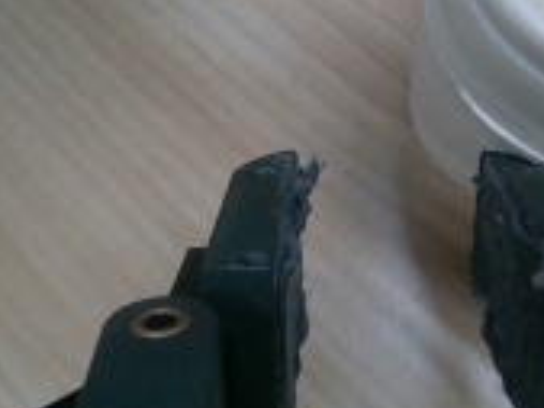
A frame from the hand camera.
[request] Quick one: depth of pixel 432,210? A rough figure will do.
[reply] 146 mm
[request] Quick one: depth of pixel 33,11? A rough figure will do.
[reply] 189 mm
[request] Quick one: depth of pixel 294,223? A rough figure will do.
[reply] 88 mm
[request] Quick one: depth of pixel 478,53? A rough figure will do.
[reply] 95 mm
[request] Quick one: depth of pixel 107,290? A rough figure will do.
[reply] 152 mm
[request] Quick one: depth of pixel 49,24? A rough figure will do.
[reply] 186 mm
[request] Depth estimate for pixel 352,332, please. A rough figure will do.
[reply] 139 mm
